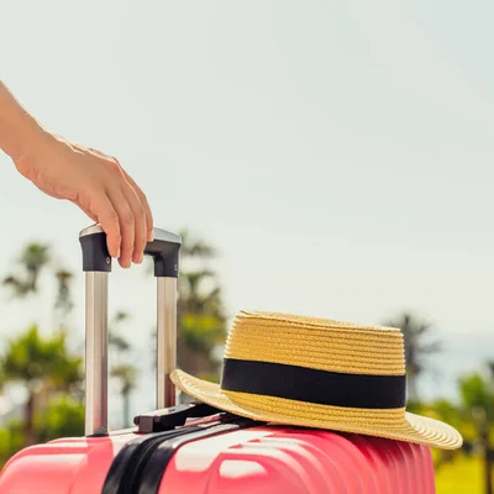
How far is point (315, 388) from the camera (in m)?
0.948
